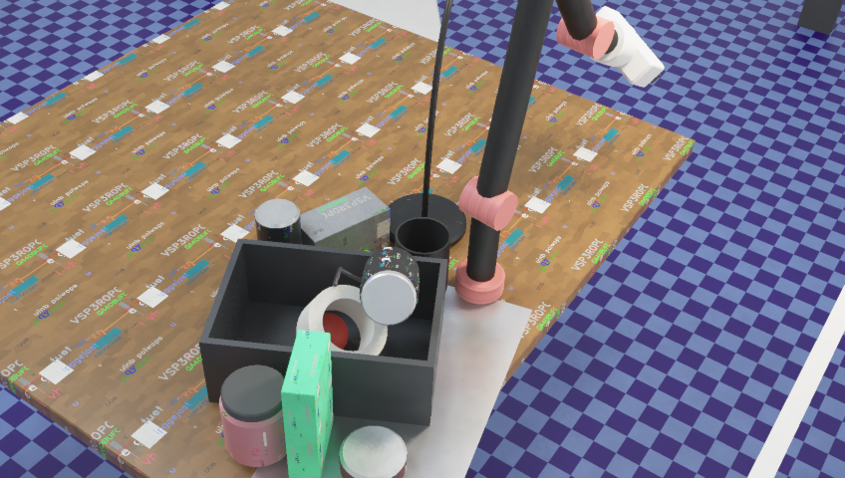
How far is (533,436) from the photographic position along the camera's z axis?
225.9 cm

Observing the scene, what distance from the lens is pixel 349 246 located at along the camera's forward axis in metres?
1.483

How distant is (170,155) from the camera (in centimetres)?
169.8

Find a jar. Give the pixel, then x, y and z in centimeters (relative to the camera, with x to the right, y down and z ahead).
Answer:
(253, 415), at (-20.3, 21.2, 115.3)

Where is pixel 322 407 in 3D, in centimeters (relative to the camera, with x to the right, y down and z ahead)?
(-12.2, 20.5, 116.5)

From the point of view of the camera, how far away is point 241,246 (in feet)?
4.437

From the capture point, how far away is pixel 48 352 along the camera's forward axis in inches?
53.21

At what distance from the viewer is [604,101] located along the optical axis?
3.335m

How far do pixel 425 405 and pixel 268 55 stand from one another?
977 millimetres

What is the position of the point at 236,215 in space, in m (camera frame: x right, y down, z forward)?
(-0.307, -0.039, 1.585)

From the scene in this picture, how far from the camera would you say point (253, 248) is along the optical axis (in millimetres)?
1362

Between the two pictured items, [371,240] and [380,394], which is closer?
[380,394]

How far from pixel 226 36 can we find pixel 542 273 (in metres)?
0.915

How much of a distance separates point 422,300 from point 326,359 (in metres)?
0.270

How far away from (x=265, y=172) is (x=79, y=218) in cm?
31.7

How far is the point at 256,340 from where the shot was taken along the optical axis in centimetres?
137.8

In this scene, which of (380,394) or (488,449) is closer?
(380,394)

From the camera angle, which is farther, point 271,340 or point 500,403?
point 500,403
